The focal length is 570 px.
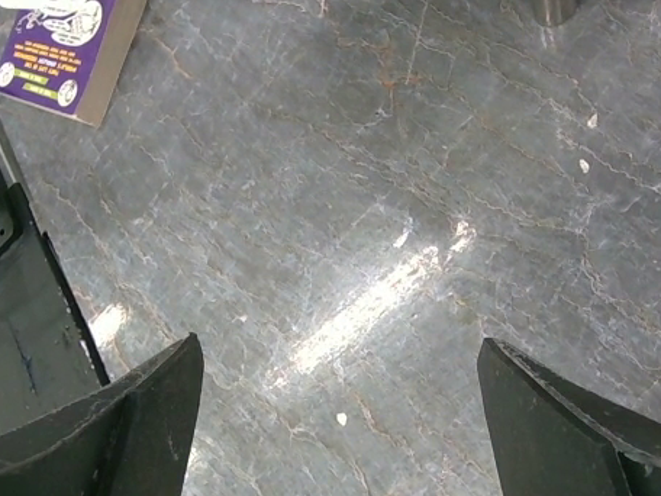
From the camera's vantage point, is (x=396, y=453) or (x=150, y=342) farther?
(x=150, y=342)

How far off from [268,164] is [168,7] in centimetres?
18.0

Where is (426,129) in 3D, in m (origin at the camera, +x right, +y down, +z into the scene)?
(0.060, -0.073, 0.356)

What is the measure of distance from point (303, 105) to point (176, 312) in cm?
17.5

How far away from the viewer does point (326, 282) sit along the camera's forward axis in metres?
0.366

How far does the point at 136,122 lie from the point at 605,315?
375mm

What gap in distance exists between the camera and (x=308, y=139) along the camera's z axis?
0.393 m

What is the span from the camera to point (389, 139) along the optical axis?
1.201 ft

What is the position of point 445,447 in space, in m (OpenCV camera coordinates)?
(0.065, 0.113, 0.314)

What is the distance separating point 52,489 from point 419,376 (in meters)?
0.273

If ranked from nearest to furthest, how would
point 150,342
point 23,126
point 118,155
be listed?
point 150,342 → point 118,155 → point 23,126

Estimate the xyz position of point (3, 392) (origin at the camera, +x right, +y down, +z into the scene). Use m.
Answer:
(-0.274, 0.121, 0.475)

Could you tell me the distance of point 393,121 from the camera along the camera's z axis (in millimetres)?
367

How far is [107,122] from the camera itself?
1.587ft

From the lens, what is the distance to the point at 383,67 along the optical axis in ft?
1.240

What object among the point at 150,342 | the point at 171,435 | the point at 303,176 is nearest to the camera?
the point at 171,435

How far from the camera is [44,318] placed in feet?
1.545

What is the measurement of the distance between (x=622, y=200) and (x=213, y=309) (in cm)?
26.8

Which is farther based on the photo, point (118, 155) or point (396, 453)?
point (118, 155)

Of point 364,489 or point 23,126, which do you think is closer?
point 364,489

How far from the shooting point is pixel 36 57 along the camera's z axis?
0.504 metres

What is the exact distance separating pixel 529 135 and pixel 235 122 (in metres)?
0.210

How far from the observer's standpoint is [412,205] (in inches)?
13.80
